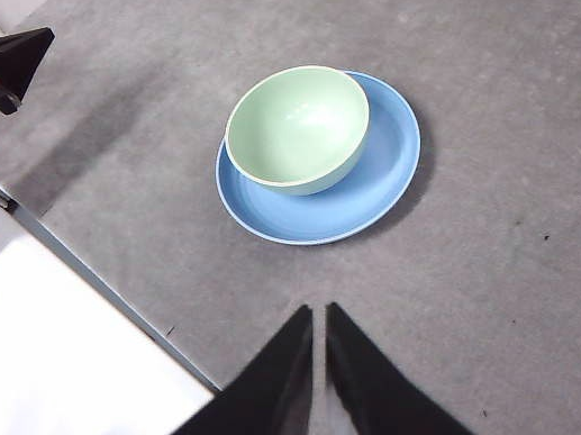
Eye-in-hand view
Query: The blue plate located at (381, 172) is how far from the camera?
Result: 47 cm.
Query: I need to know which is nearer the camera, the green bowl located at (298, 127) or pixel (437, 370).
Result: Pixel (437, 370).
Query: Find the depth of pixel (348, 250).
Result: 45 cm.
Query: I want to know how far pixel (562, 60) is from the green bowl located at (298, 127).
Result: 27 cm.
Query: What distance is there between pixel (470, 150) and pixel (25, 433)?
Result: 46 cm.
Query: Tell me the distance from the camera to pixel (470, 150).
Result: 46 cm.
